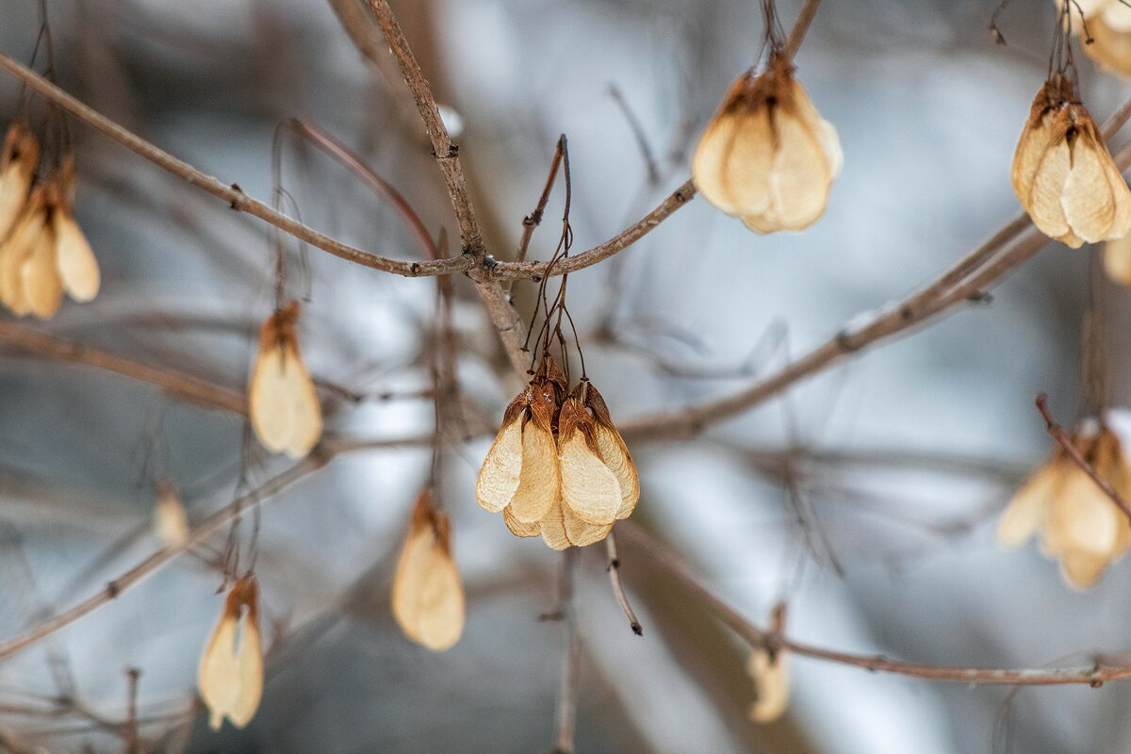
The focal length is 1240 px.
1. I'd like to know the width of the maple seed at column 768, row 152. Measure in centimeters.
2.9 cm
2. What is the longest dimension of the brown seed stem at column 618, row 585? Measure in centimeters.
1.9 cm
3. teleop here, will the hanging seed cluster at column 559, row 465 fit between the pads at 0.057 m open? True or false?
true
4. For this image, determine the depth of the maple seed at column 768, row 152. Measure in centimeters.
20.7 cm
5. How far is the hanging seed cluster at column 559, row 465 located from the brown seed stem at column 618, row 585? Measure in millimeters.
26 mm
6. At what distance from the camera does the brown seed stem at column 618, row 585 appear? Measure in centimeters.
22.6 cm
